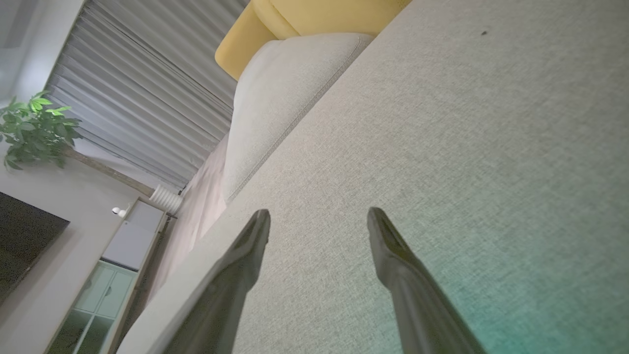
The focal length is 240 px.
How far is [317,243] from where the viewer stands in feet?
0.622

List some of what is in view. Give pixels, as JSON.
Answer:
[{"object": "plant", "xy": [34, 127]}]

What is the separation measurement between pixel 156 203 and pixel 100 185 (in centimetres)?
73.3

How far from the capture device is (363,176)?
19.1cm

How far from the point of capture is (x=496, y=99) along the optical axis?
14.4 centimetres

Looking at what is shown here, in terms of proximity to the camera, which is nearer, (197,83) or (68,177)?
(68,177)

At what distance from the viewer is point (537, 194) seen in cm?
10.7

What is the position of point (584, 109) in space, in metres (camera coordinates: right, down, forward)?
(0.128, -0.041, 0.108)

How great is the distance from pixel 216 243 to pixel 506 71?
360mm

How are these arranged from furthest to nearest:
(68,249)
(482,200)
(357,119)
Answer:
1. (68,249)
2. (357,119)
3. (482,200)

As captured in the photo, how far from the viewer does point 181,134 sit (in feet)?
11.586

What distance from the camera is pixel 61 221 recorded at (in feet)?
7.238

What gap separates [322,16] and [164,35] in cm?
316.0

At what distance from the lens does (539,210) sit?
4.07 inches

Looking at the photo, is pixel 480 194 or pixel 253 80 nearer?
pixel 480 194

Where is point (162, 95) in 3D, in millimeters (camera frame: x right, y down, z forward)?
(-2056, -1372, 3219)

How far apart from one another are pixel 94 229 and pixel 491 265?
3.366 metres

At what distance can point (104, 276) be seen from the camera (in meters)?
1.936
